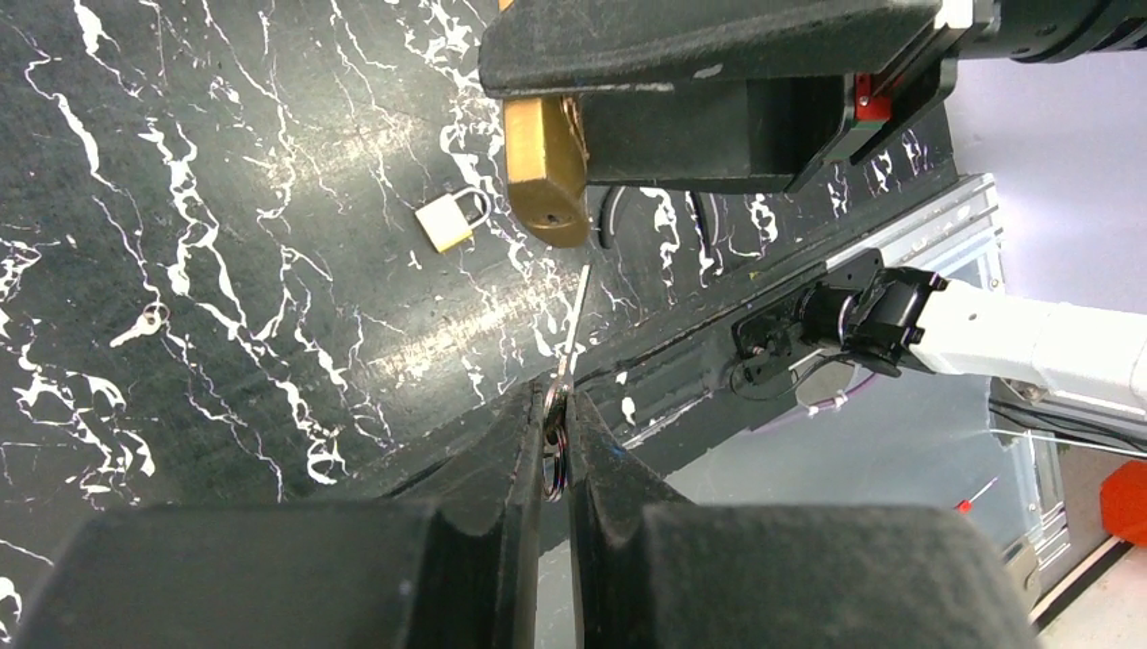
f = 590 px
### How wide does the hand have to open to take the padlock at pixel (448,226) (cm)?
That'd be about 3.6 centimetres.

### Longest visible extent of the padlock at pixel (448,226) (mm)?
I'd say 57 millimetres.

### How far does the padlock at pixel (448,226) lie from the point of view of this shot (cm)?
I'd estimate 45.3 centimetres.

